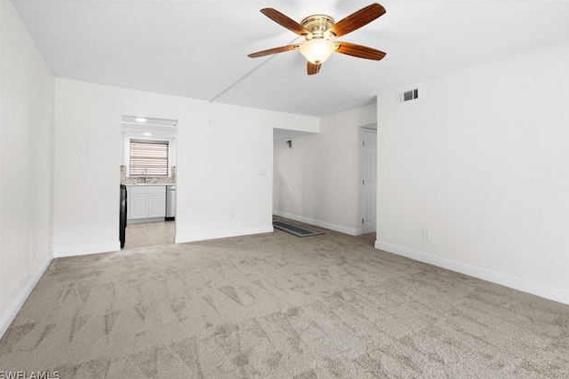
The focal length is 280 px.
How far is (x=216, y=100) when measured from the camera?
4727mm

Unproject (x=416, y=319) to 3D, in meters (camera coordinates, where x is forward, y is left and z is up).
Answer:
(2.20, -1.03, -1.02)

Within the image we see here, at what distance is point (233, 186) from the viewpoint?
5144 mm

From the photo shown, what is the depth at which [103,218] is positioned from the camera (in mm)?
4085

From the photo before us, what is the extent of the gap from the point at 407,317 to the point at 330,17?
242 cm

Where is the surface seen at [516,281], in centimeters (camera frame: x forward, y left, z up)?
(283, -236, -94)

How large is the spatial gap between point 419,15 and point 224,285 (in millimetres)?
2947

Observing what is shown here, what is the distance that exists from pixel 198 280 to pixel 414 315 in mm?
2102

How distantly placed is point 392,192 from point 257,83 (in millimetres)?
2484

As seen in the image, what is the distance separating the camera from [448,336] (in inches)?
77.2

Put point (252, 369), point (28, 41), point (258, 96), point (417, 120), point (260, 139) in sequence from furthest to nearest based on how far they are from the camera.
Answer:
point (260, 139)
point (258, 96)
point (417, 120)
point (28, 41)
point (252, 369)

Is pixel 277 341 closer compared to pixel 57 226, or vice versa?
pixel 277 341

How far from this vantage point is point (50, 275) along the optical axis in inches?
123

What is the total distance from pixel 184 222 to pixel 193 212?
22cm

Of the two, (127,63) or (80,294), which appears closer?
(80,294)

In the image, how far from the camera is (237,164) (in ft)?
17.0

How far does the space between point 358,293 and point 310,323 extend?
75 cm

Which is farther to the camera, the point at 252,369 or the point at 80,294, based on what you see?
the point at 80,294

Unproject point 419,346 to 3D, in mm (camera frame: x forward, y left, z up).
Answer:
(1843, -891, -1035)

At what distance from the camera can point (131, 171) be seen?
756 centimetres

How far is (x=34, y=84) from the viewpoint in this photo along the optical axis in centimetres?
275

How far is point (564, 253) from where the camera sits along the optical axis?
2544 millimetres

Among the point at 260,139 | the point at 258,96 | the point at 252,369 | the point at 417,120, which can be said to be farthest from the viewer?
the point at 260,139
